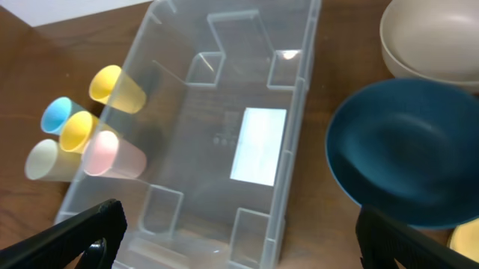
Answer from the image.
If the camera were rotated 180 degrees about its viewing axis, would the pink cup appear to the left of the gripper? no
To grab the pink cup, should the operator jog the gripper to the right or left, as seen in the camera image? left
